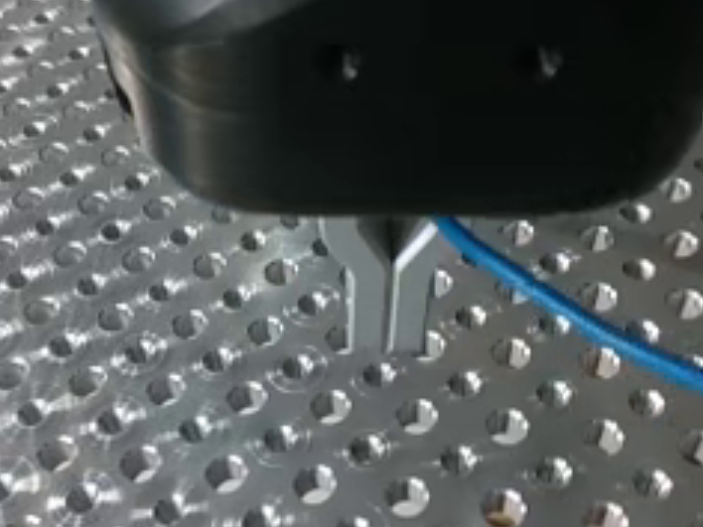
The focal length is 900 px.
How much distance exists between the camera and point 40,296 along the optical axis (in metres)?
0.24

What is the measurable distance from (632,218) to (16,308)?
0.543 ft

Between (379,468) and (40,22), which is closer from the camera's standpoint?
(379,468)

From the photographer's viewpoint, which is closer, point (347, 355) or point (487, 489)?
point (487, 489)

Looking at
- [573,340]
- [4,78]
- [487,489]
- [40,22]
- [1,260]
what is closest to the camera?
[487,489]

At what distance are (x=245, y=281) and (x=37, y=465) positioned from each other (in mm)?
69

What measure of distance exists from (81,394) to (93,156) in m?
0.09

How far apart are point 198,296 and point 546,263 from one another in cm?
9.1

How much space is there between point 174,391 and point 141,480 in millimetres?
24

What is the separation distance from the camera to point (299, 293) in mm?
233

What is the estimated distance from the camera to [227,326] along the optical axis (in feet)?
0.75

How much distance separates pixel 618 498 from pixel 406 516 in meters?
0.04

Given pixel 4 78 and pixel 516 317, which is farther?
pixel 4 78

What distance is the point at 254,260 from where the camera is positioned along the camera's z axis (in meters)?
0.24

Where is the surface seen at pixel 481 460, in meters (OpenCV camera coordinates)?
(0.028, 0.043, 0.199)

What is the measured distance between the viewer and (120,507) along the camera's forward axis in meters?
0.20

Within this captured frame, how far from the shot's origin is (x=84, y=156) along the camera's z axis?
274 millimetres

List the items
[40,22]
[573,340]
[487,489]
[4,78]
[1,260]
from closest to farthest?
[487,489] < [573,340] < [1,260] < [4,78] < [40,22]

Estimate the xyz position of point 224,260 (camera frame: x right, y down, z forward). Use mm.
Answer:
(-34, -1, 243)

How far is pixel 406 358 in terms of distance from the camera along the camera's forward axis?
8.56 inches

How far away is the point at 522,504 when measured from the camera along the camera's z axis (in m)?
0.19

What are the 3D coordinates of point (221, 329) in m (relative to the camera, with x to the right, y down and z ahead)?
(-0.033, 0.017, 0.227)

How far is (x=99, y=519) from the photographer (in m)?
0.20
